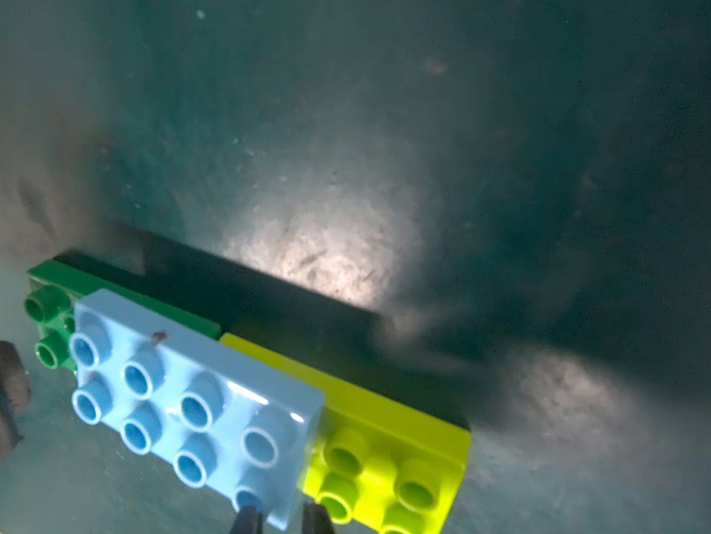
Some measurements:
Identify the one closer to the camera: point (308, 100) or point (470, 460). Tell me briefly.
Closer: point (308, 100)
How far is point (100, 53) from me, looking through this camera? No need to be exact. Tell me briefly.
4 inches from the camera.
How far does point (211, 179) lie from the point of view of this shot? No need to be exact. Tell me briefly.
Around 4 inches.
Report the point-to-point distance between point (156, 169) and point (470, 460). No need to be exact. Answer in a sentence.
I'd say 4 inches.
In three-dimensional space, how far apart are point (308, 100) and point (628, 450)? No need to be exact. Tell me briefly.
Roughly 4 inches.
